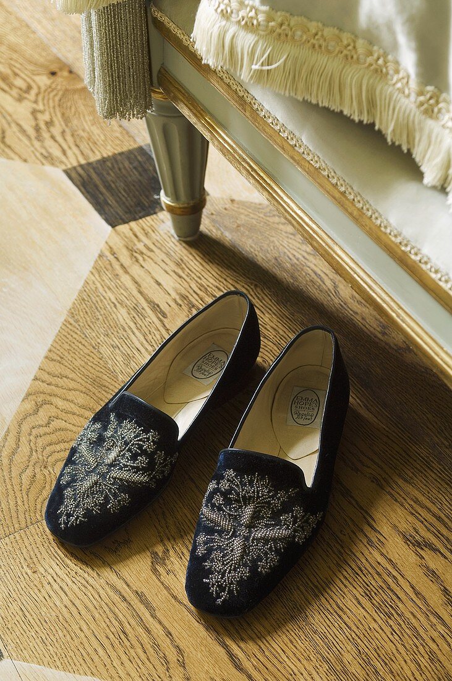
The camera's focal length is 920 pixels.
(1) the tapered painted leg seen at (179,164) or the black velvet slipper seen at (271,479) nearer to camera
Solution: the black velvet slipper
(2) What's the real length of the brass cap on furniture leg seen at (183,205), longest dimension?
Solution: 1.6 inches
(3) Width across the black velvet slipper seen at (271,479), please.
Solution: 3.6 inches
